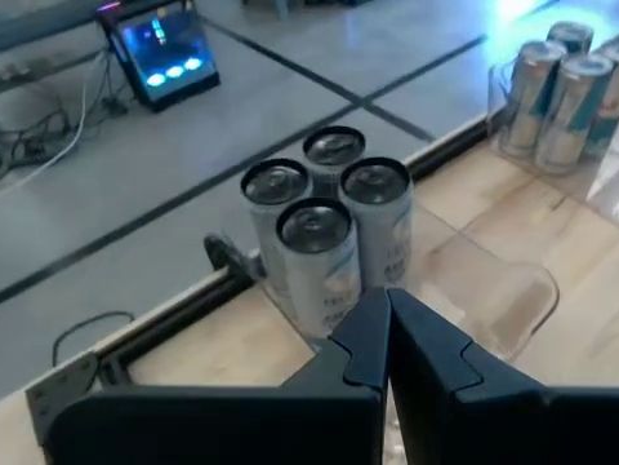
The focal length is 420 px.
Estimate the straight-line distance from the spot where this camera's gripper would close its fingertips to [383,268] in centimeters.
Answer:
24.3

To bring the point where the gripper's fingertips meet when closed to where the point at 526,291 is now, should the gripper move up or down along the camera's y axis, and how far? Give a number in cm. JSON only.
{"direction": "down", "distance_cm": 4.0}

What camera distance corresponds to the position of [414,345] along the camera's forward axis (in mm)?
73

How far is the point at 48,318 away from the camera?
158.8 centimetres

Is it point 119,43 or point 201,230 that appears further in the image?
point 119,43

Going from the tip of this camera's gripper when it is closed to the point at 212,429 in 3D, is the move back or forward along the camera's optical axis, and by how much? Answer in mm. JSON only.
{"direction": "back", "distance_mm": 72}

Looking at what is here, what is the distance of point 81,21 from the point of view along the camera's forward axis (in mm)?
2296

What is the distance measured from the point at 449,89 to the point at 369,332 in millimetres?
2421

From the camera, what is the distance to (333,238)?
0.936 feet

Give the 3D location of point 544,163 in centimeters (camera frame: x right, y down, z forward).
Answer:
(29.9, -8.8, 50.4)

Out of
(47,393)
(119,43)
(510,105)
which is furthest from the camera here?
(119,43)

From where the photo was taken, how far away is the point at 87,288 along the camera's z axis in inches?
65.23

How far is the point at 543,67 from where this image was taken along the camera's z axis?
45.2cm

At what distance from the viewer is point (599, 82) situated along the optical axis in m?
0.42

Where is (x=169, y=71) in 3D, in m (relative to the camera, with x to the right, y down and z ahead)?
(-0.783, -0.906, 2.437)

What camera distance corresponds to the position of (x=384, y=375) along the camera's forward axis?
0.06m

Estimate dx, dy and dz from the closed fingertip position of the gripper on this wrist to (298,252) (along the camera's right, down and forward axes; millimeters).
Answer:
(-27, -7, 172)

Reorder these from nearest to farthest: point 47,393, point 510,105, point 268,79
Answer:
point 47,393
point 510,105
point 268,79

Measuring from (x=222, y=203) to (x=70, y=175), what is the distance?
89.6 centimetres

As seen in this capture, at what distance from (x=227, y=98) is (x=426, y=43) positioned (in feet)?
4.30

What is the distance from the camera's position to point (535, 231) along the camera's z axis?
0.46m

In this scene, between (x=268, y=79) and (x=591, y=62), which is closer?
(x=591, y=62)

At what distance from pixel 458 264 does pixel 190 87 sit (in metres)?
2.45

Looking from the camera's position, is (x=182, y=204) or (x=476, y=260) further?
(x=182, y=204)

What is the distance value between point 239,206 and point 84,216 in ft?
2.34

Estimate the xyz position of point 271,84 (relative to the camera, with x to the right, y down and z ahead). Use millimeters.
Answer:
(-222, -885, 2541)

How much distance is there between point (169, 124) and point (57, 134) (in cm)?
63.1
